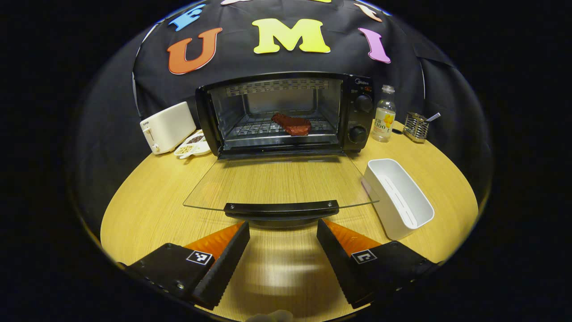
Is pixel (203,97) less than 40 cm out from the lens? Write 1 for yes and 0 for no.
1
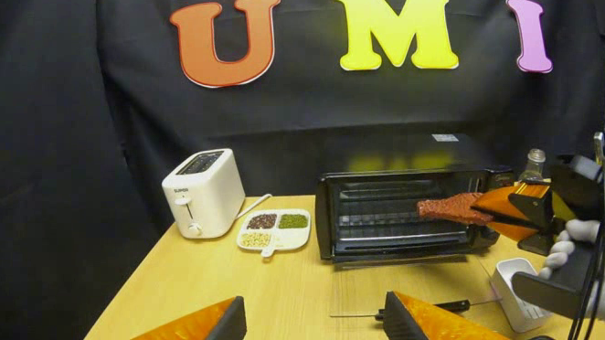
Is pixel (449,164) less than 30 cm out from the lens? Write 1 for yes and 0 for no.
0
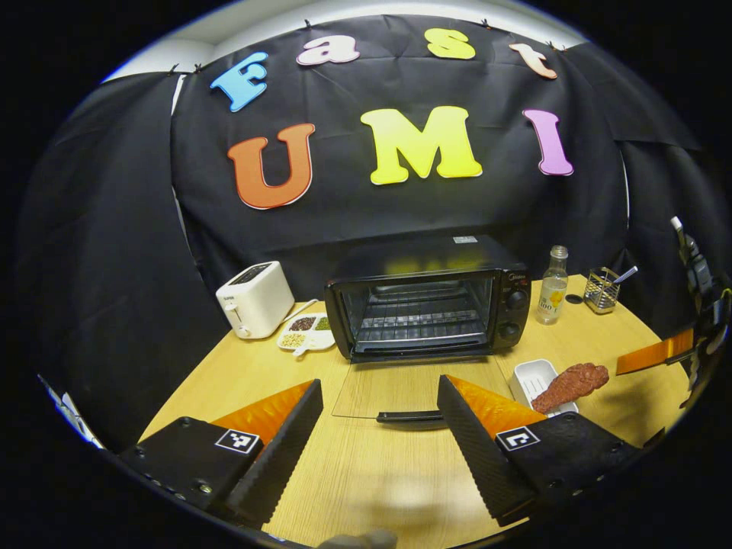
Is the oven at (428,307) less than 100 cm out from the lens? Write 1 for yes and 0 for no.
1
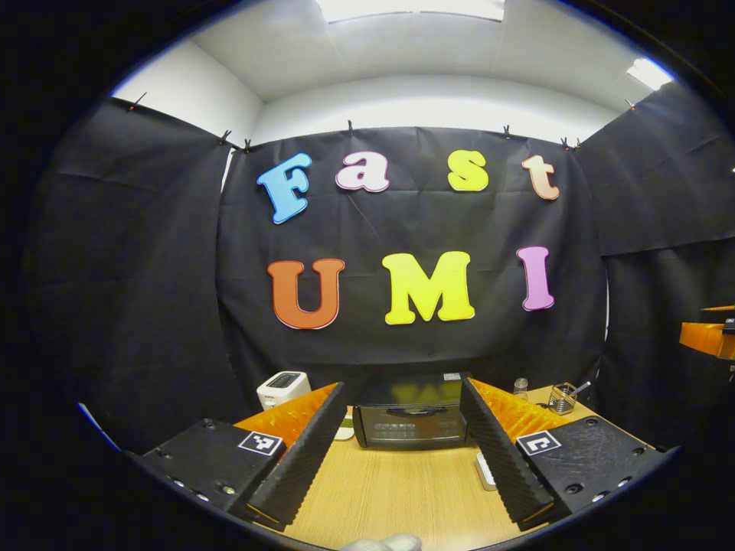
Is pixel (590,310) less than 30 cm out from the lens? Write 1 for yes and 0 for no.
0
